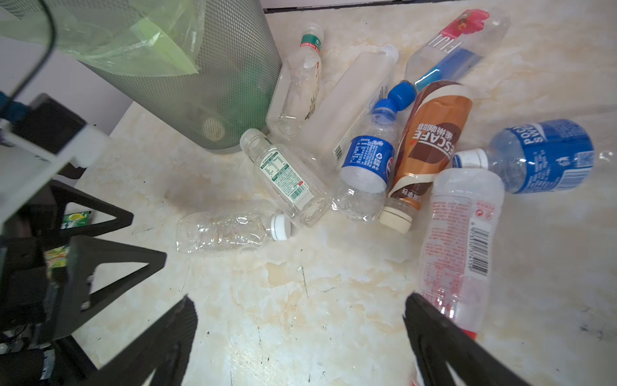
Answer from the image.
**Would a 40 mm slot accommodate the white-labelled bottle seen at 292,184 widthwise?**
No.

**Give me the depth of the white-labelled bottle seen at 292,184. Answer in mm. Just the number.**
256

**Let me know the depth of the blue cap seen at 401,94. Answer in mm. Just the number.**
280

